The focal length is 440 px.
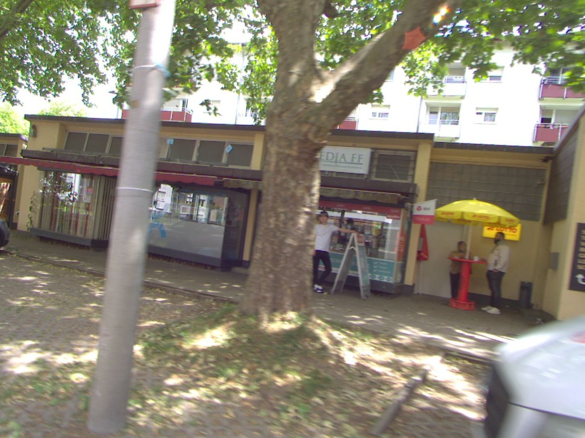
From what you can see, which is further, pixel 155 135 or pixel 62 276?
pixel 62 276

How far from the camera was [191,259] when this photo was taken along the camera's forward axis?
473 inches

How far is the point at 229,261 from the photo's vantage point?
39.3 feet

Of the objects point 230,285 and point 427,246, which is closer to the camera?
point 230,285

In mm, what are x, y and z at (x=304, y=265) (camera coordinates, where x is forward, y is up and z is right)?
(5499, -558, 142)

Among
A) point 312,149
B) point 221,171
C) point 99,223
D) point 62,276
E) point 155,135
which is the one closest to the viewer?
point 155,135

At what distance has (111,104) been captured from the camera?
551 centimetres

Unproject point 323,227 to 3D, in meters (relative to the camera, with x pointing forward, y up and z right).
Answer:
(10.17, -0.20, 0.70)

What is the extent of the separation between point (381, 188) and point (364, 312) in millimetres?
3220

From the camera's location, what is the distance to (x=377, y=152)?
39.0 ft

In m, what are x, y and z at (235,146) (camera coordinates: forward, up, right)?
(13.22, 2.09, -1.71)

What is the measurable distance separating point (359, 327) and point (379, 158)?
20.0ft

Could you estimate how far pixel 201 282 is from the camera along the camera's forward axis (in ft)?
31.5

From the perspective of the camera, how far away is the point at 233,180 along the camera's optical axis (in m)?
10.6

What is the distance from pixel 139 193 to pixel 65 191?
12.7 meters

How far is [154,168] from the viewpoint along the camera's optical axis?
9.92ft

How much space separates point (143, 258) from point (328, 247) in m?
7.42

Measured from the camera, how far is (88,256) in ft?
40.3

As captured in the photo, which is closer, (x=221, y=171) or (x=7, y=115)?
(x=221, y=171)

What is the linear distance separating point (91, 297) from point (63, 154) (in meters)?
9.71

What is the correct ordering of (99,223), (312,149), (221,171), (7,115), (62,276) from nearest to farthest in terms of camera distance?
(312,149)
(62,276)
(221,171)
(99,223)
(7,115)

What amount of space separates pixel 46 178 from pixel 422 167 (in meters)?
12.0

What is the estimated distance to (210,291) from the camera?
856 centimetres
